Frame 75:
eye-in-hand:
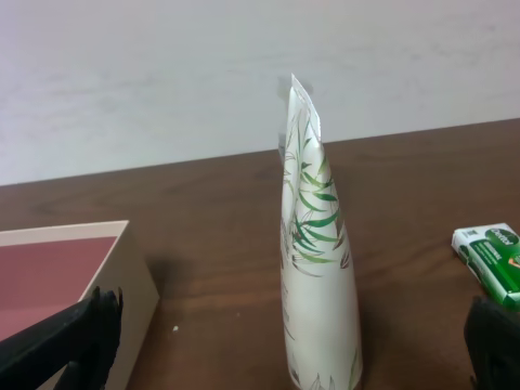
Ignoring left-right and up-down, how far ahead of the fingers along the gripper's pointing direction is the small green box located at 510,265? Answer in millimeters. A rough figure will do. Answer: 169
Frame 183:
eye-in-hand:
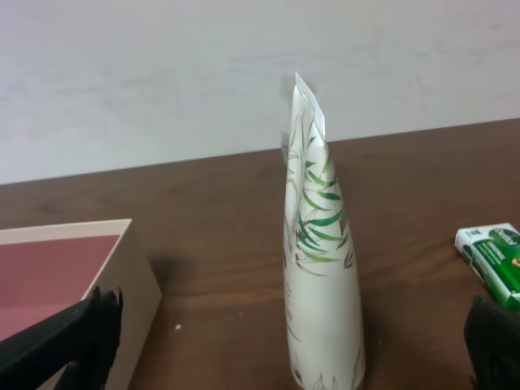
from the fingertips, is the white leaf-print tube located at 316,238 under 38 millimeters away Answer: No
